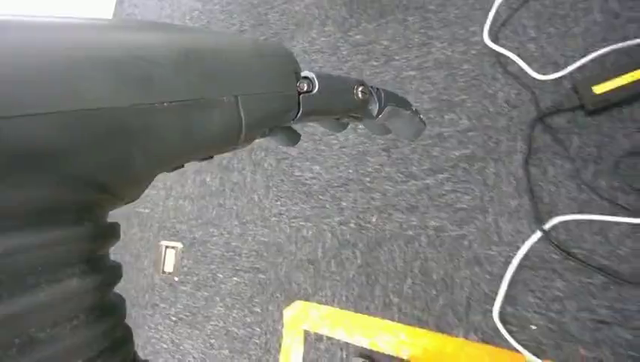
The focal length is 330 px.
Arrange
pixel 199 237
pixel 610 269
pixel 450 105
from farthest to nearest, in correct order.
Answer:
pixel 199 237, pixel 450 105, pixel 610 269

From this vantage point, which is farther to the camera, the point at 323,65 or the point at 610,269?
the point at 323,65

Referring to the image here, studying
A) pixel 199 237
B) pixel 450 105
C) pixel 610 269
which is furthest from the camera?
pixel 199 237

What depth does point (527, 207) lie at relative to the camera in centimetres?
52.2

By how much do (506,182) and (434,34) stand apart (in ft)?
1.090

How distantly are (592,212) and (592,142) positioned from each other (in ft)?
0.351

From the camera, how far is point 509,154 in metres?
0.550

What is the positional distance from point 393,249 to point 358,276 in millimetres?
93

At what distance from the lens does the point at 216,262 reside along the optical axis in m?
0.876

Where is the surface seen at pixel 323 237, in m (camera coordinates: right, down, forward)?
(0.009, 0.118, 0.713)

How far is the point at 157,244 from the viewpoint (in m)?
1.023

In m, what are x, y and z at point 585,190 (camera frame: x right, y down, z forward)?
(0.401, 0.011, 0.489)

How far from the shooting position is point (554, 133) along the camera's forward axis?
20.57 inches

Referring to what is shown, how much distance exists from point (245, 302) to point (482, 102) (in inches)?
26.81

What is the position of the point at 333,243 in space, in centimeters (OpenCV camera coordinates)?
(3.1, 13.0, 69.6)

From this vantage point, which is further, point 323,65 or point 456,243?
point 323,65

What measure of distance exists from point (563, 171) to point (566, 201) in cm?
4.8

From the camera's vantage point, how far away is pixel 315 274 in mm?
708

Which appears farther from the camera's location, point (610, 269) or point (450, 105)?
point (450, 105)

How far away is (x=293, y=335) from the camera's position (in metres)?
0.710

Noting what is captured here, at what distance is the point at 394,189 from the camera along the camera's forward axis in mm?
645

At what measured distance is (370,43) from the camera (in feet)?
2.400

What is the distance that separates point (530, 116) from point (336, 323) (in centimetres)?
52.0
